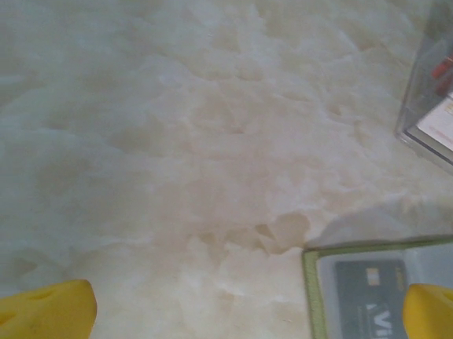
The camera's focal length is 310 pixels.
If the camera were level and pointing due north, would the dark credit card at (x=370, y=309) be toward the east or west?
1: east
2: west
1
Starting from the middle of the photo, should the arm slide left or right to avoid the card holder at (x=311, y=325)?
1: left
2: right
1
